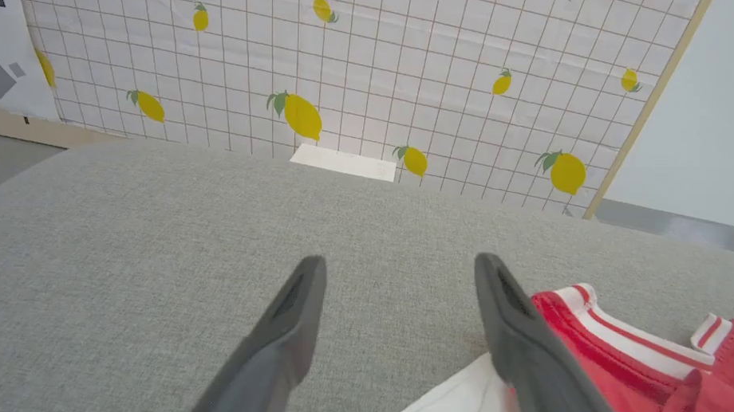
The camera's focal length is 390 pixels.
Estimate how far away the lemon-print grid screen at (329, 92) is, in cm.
82.6
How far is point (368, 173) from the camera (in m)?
0.822
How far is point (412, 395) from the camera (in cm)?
18.2
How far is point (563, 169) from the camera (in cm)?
85.3
